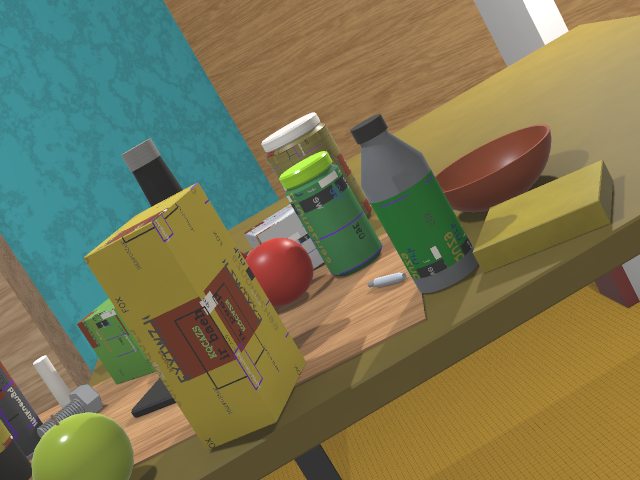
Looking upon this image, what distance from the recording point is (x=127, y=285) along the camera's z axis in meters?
0.705

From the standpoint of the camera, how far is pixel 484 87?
5.452 ft

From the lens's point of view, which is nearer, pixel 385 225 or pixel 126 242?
pixel 126 242

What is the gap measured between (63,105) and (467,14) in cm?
181.5

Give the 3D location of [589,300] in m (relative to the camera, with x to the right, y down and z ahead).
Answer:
(0.844, 0.190, 2.928)

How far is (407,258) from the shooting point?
2.633 ft

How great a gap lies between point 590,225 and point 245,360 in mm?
292

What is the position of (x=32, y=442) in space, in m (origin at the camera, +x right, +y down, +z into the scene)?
(-0.306, 0.216, 0.996)

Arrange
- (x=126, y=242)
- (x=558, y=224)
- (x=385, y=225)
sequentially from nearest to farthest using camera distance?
1. (x=126, y=242)
2. (x=558, y=224)
3. (x=385, y=225)

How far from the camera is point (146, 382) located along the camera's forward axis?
103.2 cm

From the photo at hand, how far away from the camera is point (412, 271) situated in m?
0.808

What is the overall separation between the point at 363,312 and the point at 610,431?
155.1cm

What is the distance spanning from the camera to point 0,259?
299.4 centimetres

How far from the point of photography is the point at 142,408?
91.9 centimetres

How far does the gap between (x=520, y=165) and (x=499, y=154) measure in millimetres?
123

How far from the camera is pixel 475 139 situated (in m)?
1.297

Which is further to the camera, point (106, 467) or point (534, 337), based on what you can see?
point (534, 337)

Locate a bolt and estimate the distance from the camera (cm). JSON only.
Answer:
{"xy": [76, 405], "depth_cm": 101.6}
